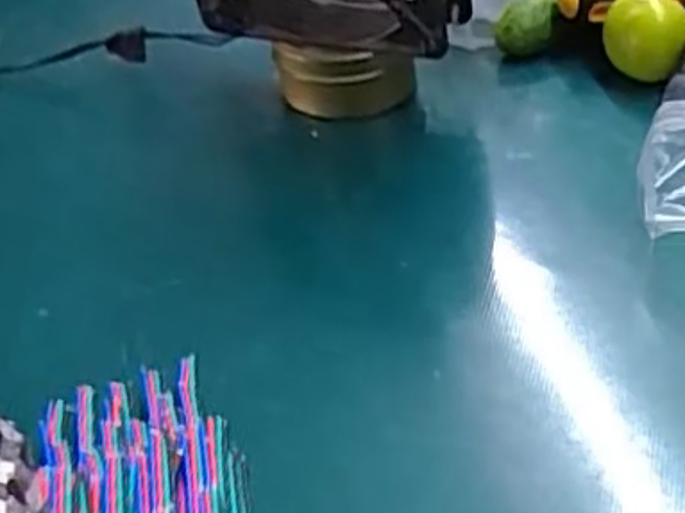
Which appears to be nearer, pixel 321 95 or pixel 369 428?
pixel 369 428

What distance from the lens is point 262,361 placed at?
39.1 centimetres

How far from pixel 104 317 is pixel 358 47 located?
17.0 cm

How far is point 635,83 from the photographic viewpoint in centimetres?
49.7

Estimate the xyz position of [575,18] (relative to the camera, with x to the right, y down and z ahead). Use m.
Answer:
(0.115, -0.119, 0.513)

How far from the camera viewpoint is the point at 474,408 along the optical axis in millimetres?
349

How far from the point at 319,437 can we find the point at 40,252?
171 mm

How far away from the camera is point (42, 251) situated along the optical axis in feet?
1.552

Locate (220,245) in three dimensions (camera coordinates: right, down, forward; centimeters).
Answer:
(-4.8, -0.3, 46.6)

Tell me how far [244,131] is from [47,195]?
9.0cm

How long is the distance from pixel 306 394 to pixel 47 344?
0.345 ft

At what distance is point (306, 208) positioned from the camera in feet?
1.558

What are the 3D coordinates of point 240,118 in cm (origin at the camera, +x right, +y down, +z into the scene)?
(-4.5, -6.5, 53.2)

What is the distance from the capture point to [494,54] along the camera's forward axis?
1.791ft

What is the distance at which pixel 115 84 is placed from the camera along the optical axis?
56.1 centimetres

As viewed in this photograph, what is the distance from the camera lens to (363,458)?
1.136 ft

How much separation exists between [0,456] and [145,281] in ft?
0.596

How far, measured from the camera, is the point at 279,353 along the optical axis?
39.4 cm

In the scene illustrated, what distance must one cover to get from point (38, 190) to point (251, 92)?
0.354ft
